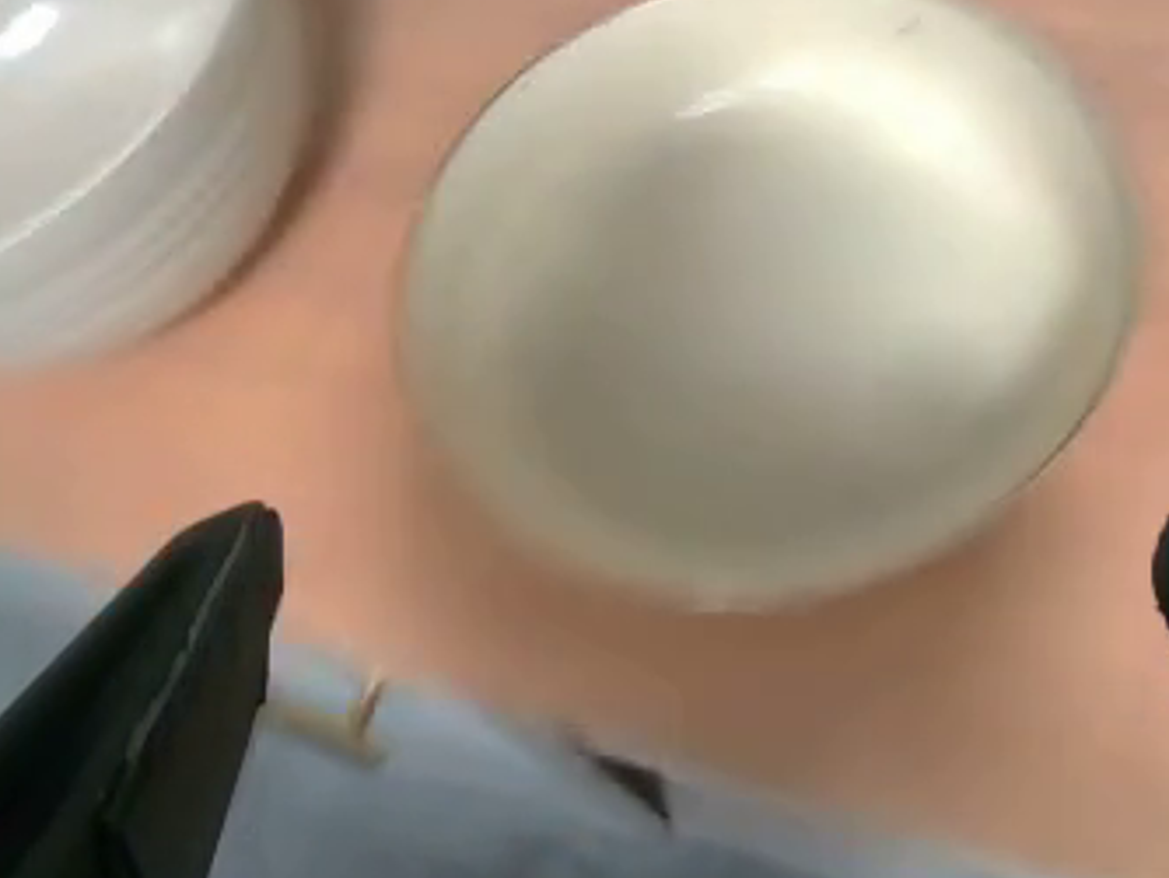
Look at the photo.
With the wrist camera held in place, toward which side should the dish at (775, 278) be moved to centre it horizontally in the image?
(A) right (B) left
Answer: B
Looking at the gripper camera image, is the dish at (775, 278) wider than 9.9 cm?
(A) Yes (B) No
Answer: A
